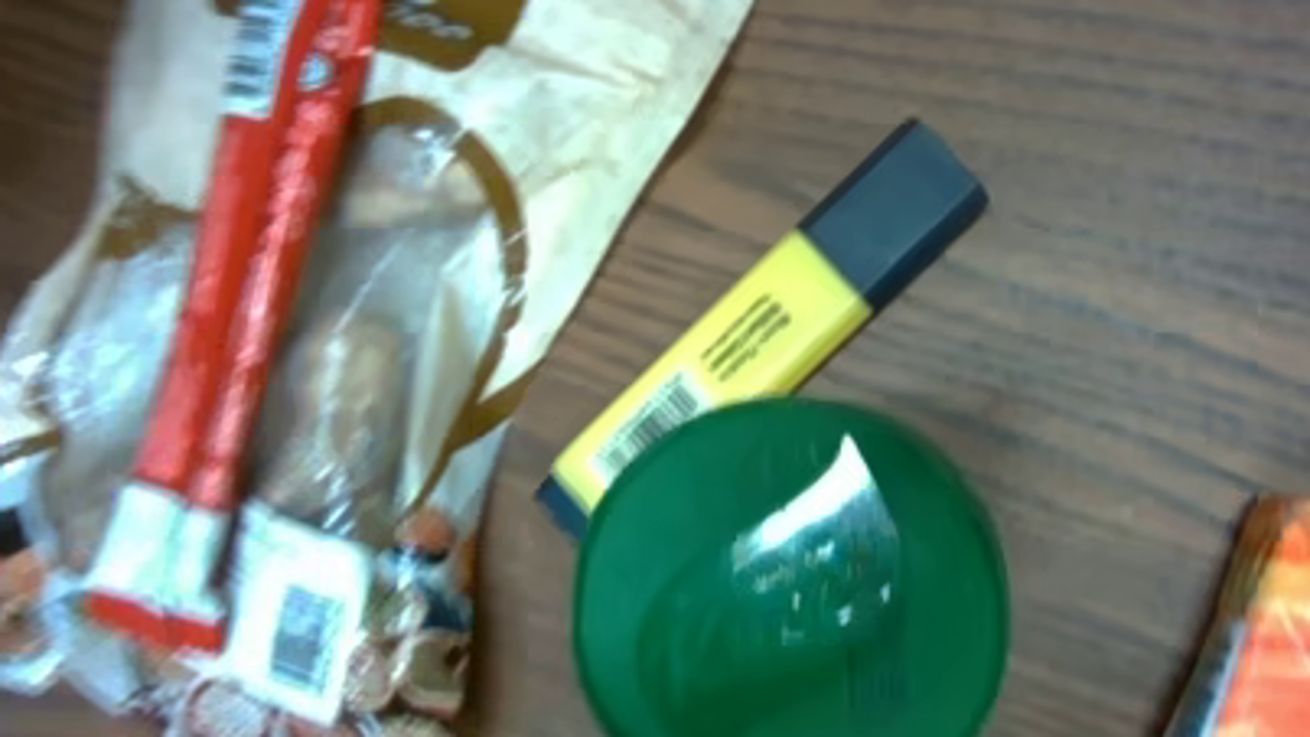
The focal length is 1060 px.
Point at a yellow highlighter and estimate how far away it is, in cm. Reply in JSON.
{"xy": [907, 203], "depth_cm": 21.6}
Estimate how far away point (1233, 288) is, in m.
0.219
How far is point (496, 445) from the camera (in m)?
0.251
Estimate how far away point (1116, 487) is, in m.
0.224
